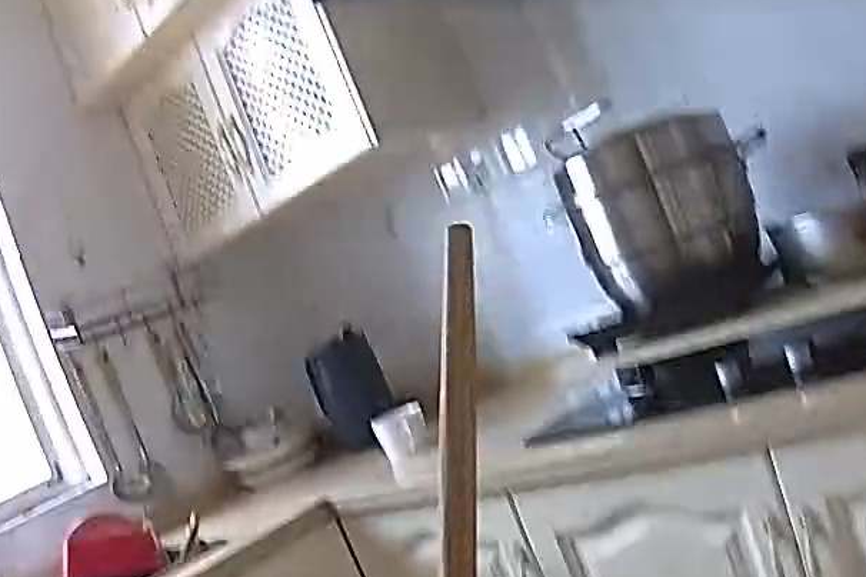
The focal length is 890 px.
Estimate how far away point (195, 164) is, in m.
1.911
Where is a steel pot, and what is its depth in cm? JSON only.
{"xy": [662, 210], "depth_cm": 120.5}
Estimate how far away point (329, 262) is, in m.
2.199
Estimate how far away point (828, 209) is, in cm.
101.0
